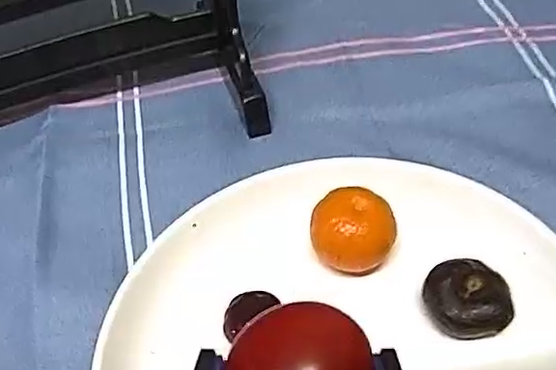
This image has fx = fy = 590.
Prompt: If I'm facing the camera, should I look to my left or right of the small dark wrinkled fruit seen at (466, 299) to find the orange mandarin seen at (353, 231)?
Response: Right

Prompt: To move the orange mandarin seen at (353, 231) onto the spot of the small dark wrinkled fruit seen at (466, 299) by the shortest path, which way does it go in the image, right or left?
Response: Right

